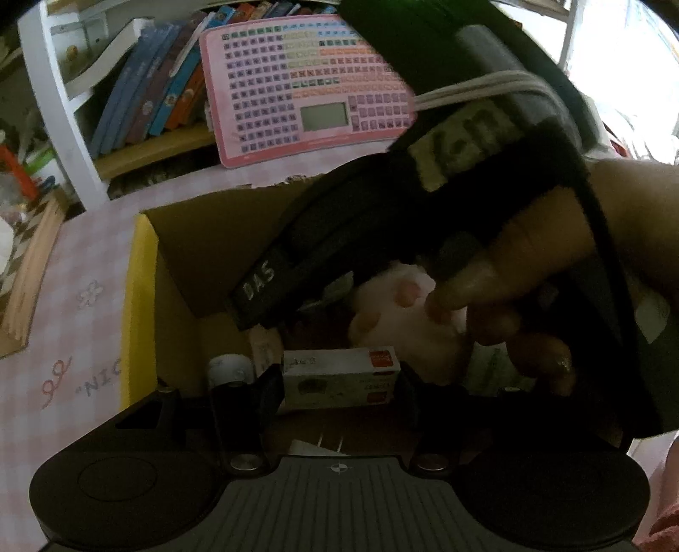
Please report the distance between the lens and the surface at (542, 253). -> 7 centimeters.
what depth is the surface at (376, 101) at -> 43 centimeters.
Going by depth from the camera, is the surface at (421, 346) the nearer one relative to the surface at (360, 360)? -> No.
